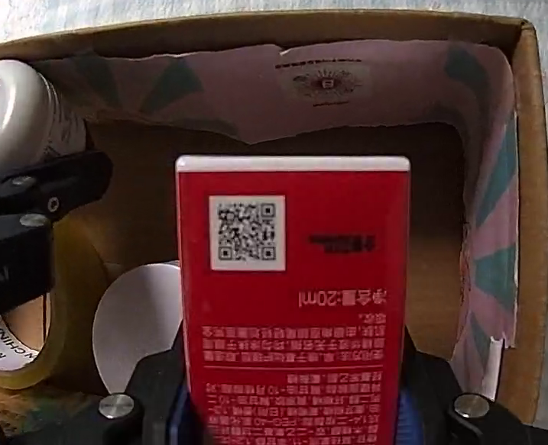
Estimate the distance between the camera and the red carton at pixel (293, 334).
3.3 inches
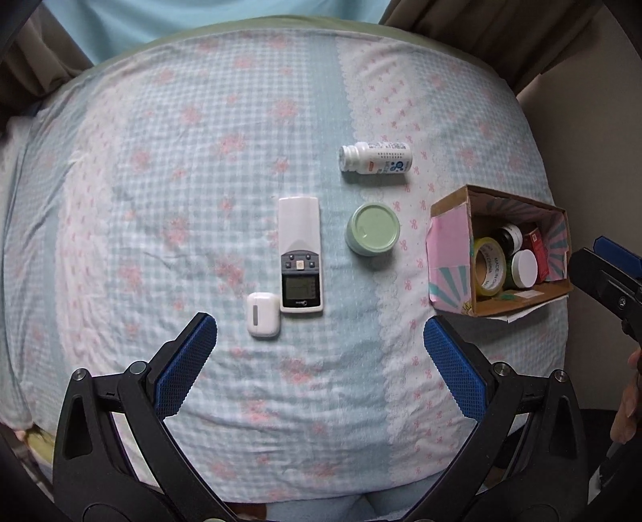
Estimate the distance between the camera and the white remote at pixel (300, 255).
13.3 inches
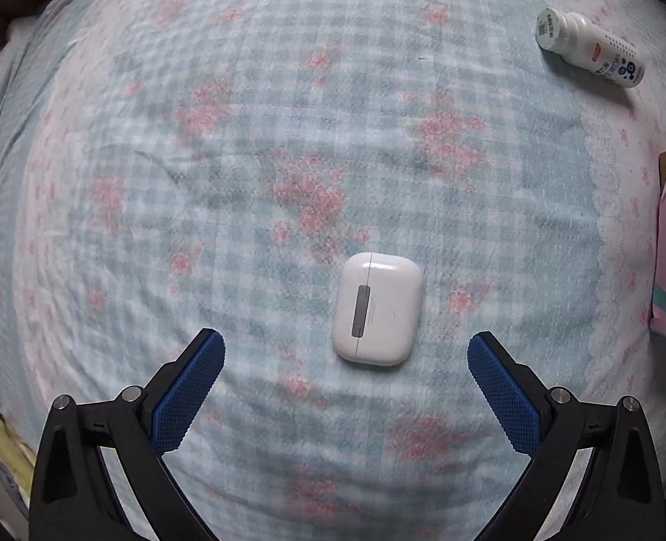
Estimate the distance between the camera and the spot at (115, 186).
8.2 inches
